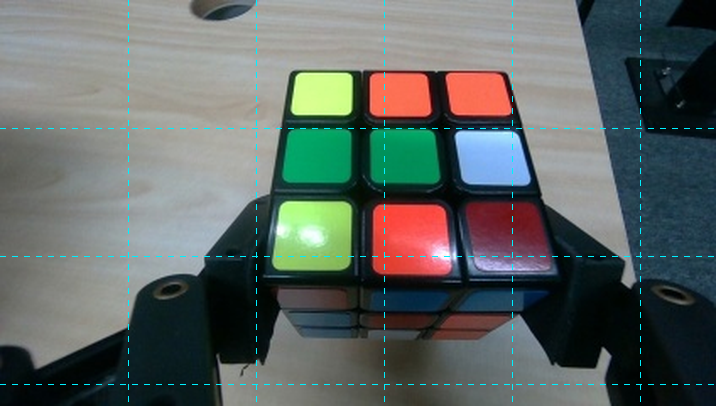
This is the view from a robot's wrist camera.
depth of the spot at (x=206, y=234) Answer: approximately 6.6 inches
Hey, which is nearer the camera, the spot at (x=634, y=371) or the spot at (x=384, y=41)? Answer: the spot at (x=634, y=371)
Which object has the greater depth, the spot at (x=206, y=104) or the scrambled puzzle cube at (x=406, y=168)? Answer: the spot at (x=206, y=104)
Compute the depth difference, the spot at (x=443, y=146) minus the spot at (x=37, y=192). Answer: approximately -4.3 inches
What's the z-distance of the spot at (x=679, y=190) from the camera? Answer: approximately 35.5 inches
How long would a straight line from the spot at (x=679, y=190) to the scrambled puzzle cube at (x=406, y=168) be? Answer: approximately 45.0 inches
